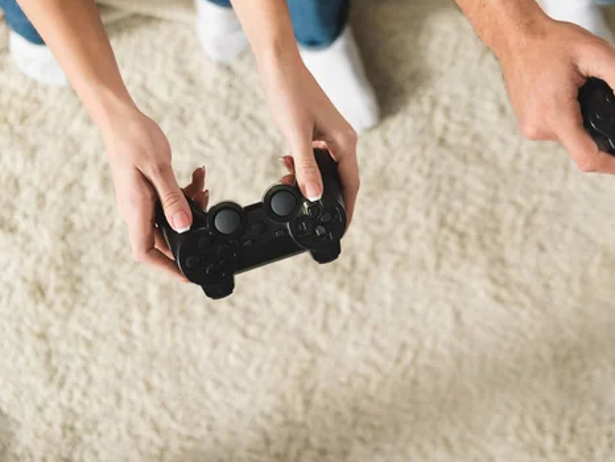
From the lens, the gamepad grip at [259, 231] is about 85.6cm away.
The maximum extent of the gamepad grip at [259, 231] is roughly 15.0cm.
